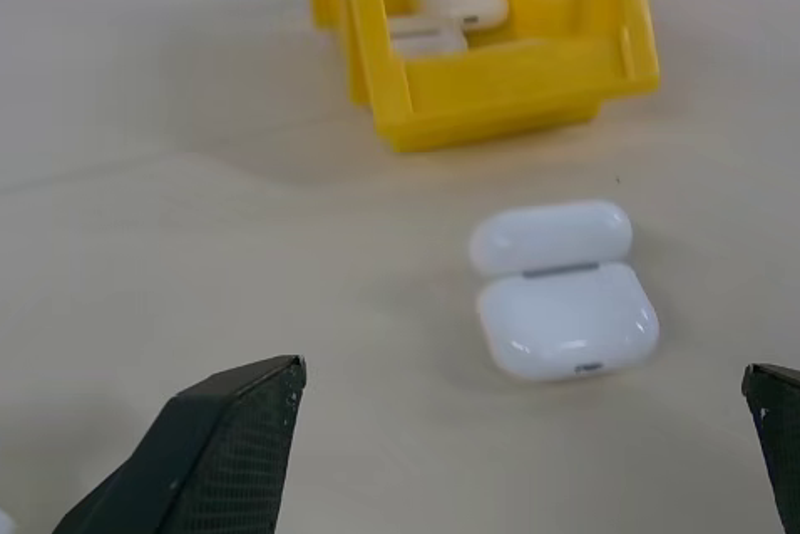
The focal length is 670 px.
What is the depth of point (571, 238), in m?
0.20
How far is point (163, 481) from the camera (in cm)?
6.3
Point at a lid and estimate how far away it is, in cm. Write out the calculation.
Position in the image: (586, 231)
Opposite edges: (471, 248), (630, 227)
Size in pixels = sqrt((630 - 471)**2 + (248 - 227)**2) = 160 px
Real size ~ 4.9 cm
Depth = focal length * real size / size in pixels = 670 * 4.9 / 160 = 20.5 cm
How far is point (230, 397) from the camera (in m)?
0.07
